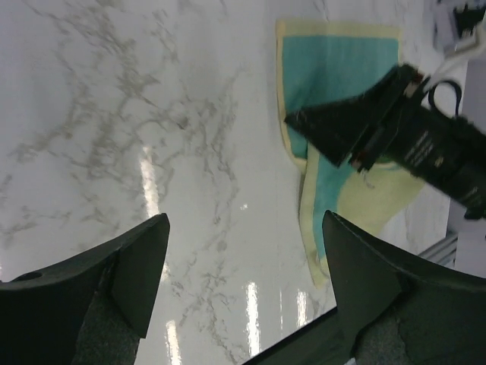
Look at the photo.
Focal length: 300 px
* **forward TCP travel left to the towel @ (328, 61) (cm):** 26.6
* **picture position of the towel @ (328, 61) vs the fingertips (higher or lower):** higher
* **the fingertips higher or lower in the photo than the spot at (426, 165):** lower
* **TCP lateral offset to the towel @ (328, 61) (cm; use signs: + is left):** -10.2
